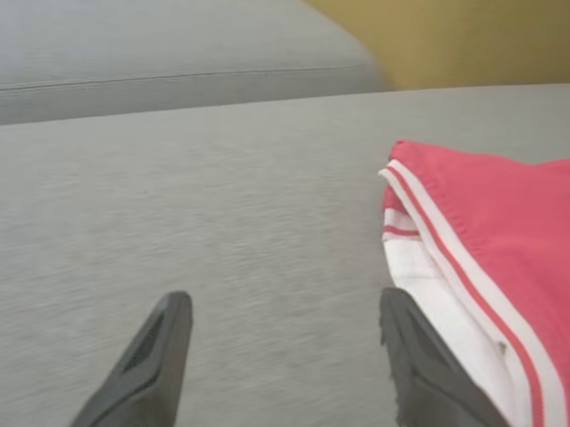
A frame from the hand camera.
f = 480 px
Not the pixel distance, the real one: how far is the point at (195, 175) from the point at (272, 207)? Reply in plain English.
4.8 centimeters
For the log: distance between the point at (17, 314) and the point at (36, 127)? Reply in plain English.
Around 17.0 centimeters.
what's the real distance the point at (364, 253) to the point at (504, 206)
Reply in plain English.
Close to 5.8 centimeters.
Which object lies further away from the lens, the point at (195, 175) or the point at (17, 314)? Reply in plain English.
My answer is the point at (195, 175).
is the point at (272, 207) closer than 50 centimeters to the camera
Yes or no?
Yes
